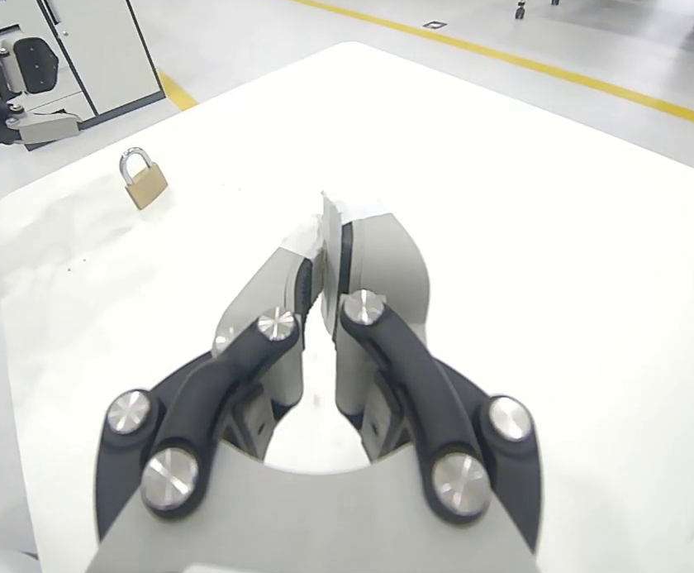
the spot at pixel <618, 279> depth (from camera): 321 mm
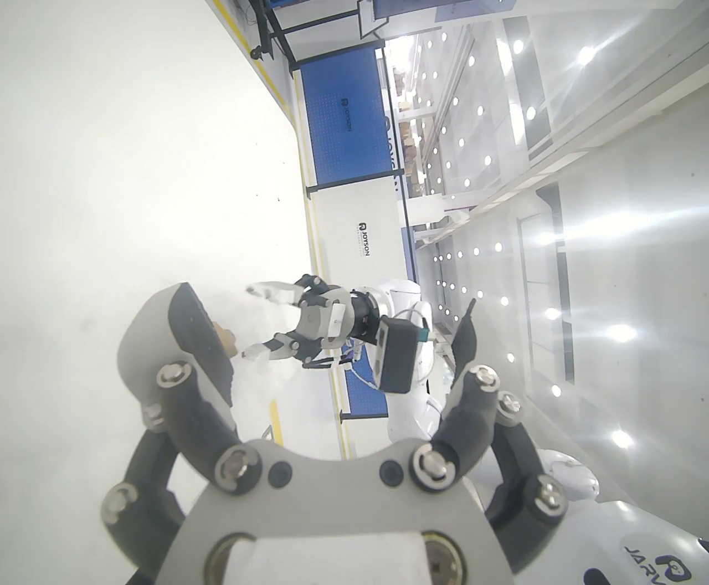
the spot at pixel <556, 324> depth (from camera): 4172 mm
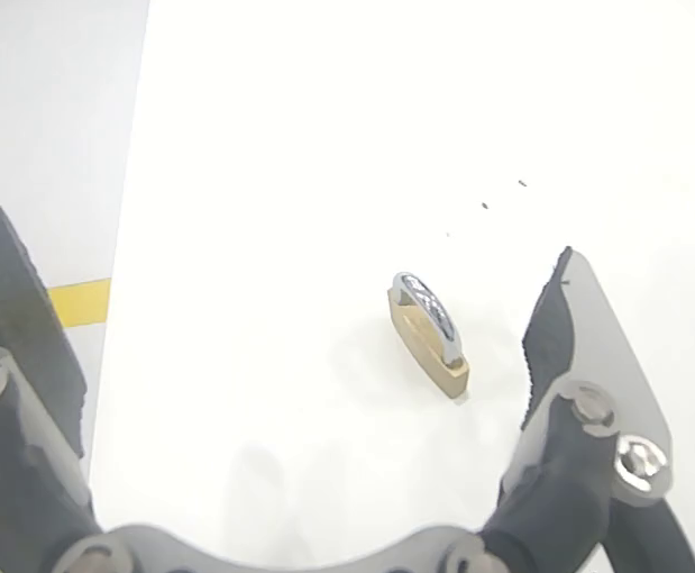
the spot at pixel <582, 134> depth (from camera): 284 mm
